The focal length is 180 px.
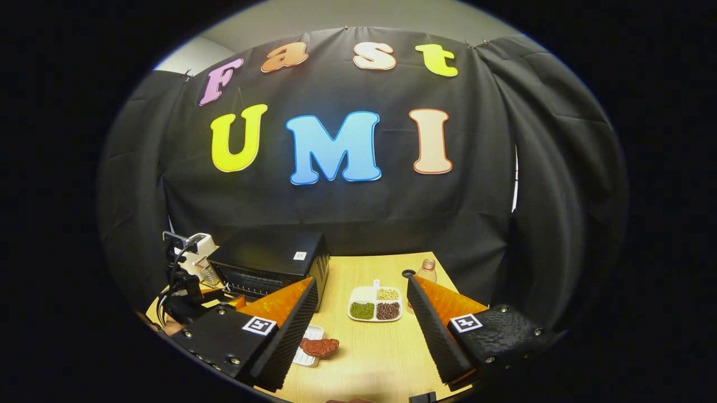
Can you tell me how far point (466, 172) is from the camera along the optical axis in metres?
0.612

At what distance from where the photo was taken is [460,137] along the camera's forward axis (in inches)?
22.89

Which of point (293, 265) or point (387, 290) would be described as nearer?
point (293, 265)

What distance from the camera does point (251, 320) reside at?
6.1 cm

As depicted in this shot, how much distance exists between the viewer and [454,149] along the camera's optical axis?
0.595 m

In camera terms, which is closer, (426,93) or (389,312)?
(389,312)

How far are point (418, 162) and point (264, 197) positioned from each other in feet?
2.004

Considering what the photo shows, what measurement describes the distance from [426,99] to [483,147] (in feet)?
1.034

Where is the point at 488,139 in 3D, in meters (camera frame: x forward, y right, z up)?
(0.550, 0.533, 0.311)

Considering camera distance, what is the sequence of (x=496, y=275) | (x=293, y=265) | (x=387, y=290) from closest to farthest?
(x=293, y=265), (x=387, y=290), (x=496, y=275)

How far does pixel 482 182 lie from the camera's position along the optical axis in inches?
23.63

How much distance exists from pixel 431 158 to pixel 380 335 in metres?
0.666

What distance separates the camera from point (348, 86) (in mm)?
537

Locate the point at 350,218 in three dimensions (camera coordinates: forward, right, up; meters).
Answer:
(0.664, -0.031, -0.054)

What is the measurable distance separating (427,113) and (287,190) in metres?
0.632

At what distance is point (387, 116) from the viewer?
57.1 cm

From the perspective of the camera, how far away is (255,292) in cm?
41.1
